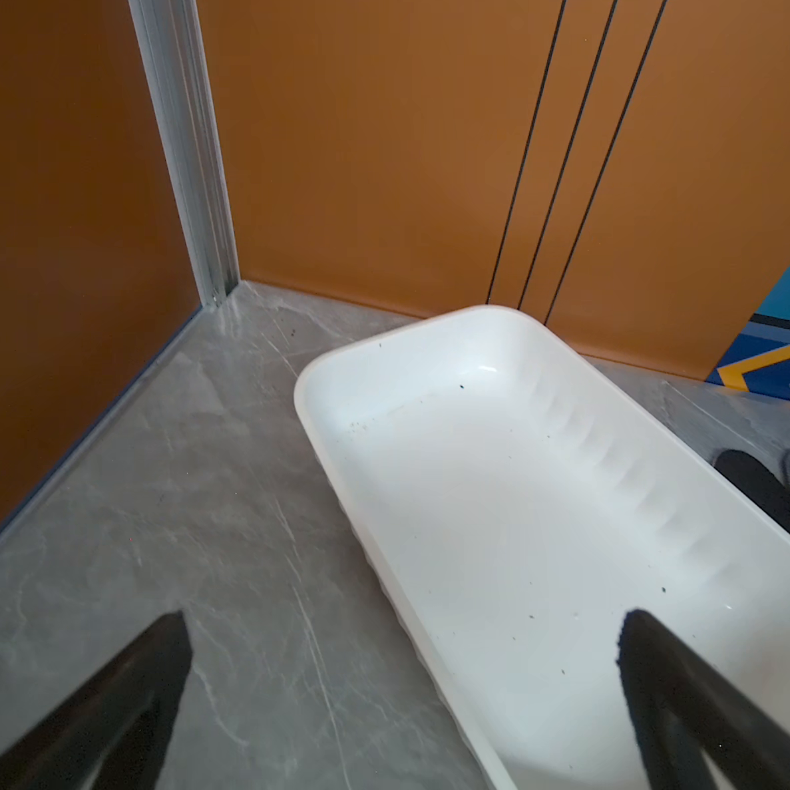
[request] Is the tray at (538,514) less than 690mm from the gripper's fingertips? Yes or no?
[reply] Yes.
